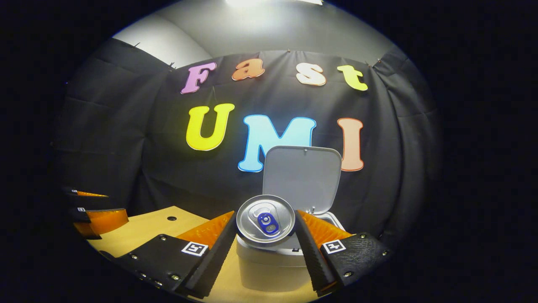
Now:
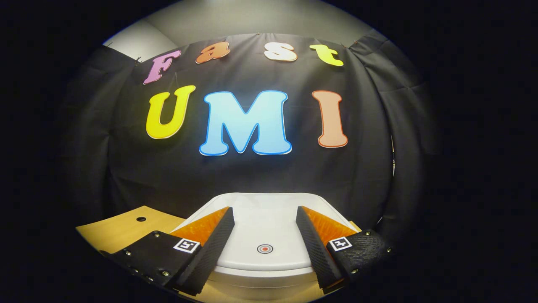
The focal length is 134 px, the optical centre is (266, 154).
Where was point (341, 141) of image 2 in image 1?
[358, 166]
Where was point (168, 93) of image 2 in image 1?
[207, 108]
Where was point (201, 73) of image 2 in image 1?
[238, 90]
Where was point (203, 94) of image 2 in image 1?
[242, 114]
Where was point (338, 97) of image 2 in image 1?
[360, 124]
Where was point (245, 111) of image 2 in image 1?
[279, 135]
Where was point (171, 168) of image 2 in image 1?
[207, 177]
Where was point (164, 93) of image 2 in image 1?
[204, 107]
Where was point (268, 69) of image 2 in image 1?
[300, 94]
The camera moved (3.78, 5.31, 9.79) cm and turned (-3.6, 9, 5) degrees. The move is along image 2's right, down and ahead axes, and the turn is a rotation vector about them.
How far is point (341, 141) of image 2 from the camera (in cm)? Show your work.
In image 1: (358, 166)
Lens distortion: too large to triangulate
Depth by eye ≈ 50.8 cm
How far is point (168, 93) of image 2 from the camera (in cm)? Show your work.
In image 1: (207, 108)
Lens distortion: too large to triangulate
Depth by eye ≈ 47.6 cm
